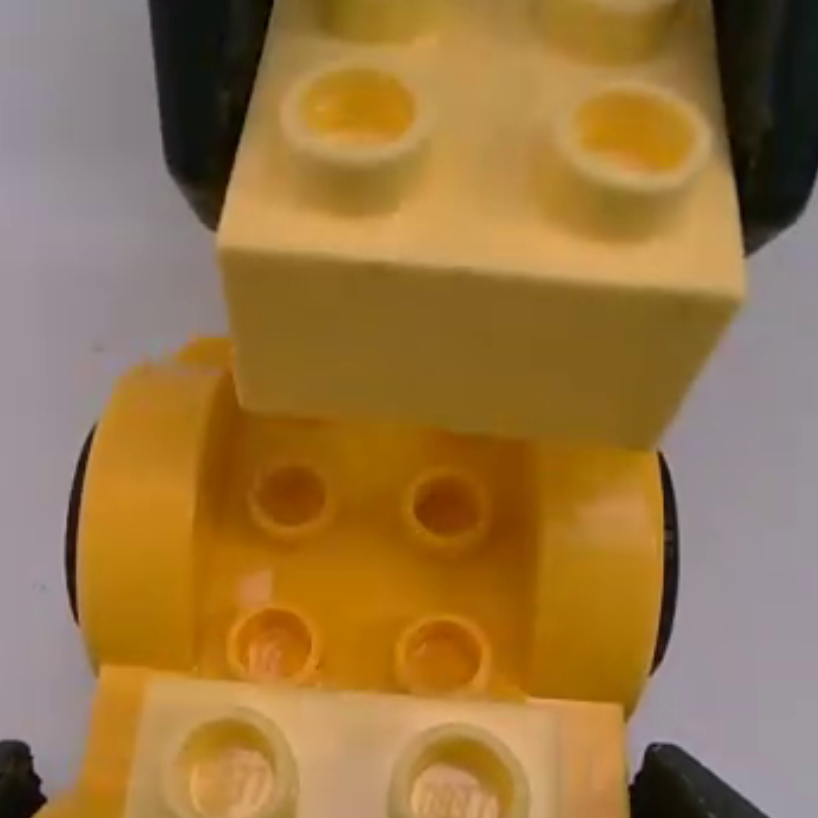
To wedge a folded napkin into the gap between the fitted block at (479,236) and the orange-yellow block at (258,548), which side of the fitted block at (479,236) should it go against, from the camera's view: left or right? left
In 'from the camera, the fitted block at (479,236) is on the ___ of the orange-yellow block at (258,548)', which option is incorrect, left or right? left
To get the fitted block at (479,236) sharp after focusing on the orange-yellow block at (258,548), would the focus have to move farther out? no
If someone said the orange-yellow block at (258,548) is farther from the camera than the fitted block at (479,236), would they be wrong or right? right
